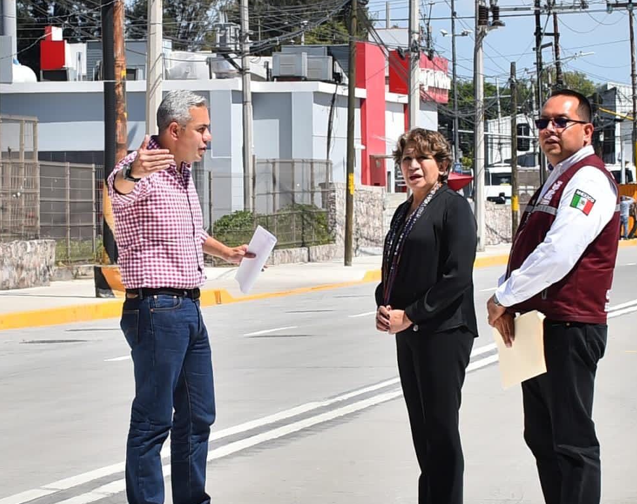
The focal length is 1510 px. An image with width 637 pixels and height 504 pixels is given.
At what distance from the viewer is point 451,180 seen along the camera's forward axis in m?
6.96

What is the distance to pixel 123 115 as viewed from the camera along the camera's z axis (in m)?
26.2

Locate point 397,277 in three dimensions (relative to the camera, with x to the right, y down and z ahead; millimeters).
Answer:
(351, 113, 6707)

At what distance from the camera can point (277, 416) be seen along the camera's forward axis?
11.7 m

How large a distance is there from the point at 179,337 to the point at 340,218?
37.8 m

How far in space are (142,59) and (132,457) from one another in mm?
67454

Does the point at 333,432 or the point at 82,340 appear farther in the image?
the point at 82,340

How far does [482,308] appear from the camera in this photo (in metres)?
23.8

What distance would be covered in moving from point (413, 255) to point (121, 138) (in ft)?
65.7

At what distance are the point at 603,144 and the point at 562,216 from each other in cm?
6855

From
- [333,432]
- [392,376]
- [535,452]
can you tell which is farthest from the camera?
[392,376]

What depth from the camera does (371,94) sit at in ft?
208

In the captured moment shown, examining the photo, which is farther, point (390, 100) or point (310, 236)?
point (390, 100)

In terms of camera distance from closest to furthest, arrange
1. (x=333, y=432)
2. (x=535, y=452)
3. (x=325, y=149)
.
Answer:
(x=535, y=452) → (x=333, y=432) → (x=325, y=149)

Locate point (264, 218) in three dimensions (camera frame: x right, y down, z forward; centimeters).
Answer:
(-141, -87, 3950)

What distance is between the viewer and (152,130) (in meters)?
27.4

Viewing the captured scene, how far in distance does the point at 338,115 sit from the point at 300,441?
4835 centimetres

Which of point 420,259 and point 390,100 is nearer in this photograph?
point 420,259

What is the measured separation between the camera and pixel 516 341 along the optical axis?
19.8ft

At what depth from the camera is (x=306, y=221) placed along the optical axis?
139 ft

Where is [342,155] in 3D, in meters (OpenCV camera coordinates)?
(0.97, -3.84, 60.43)

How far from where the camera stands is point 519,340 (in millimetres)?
6029

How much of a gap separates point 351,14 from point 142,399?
108 ft
